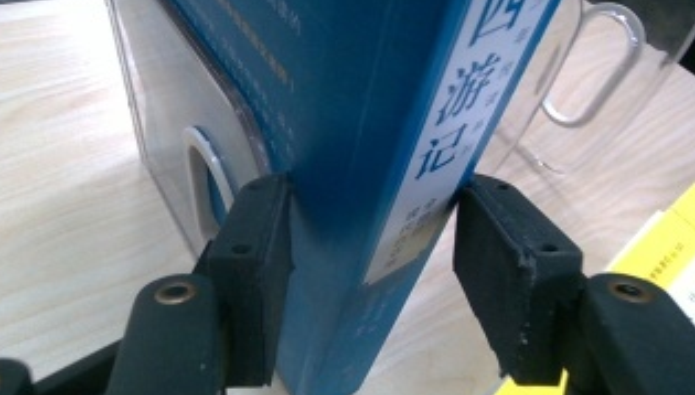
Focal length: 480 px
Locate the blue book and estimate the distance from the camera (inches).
(380, 82), 3 in
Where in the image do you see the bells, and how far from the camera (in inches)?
no bells in view
